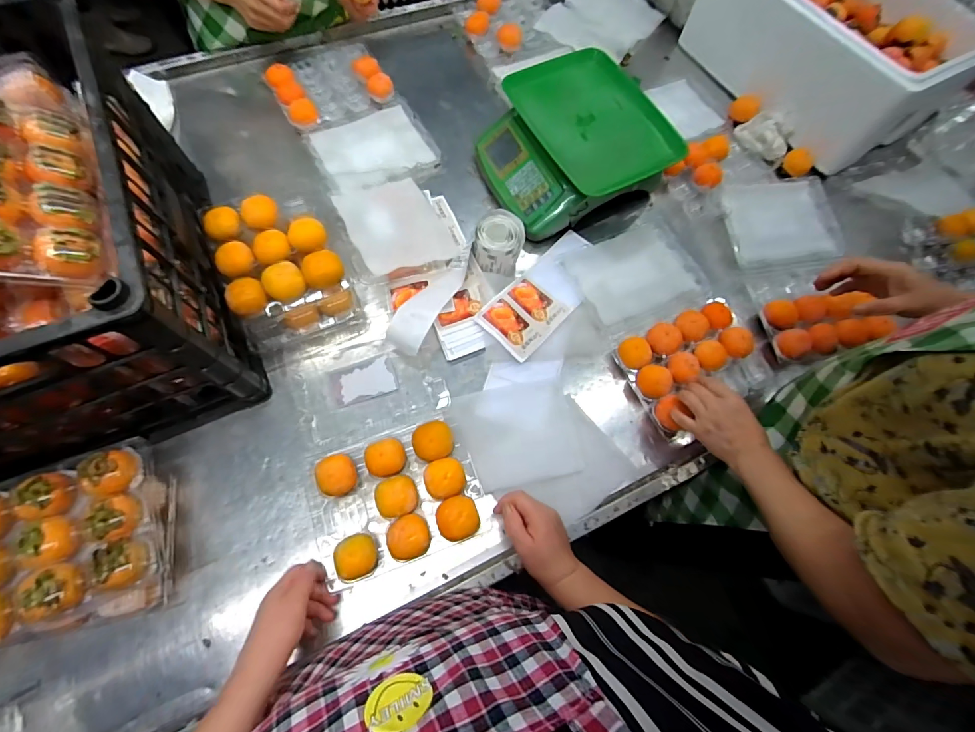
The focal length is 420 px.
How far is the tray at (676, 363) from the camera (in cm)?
68.1
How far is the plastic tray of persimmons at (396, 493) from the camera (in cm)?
57.3
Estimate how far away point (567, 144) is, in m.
0.713
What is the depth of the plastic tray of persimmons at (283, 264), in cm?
65.2
